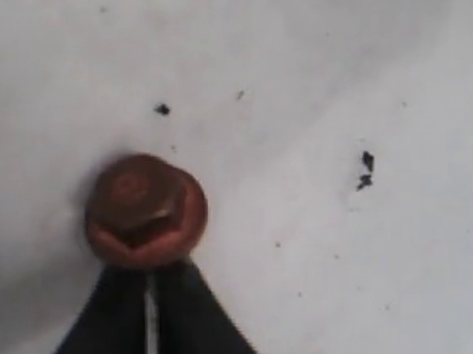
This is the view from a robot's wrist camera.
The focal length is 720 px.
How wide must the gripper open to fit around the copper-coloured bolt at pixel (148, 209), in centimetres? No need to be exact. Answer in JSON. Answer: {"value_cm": 2}
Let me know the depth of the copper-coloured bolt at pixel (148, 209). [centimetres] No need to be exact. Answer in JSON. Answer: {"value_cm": 11}
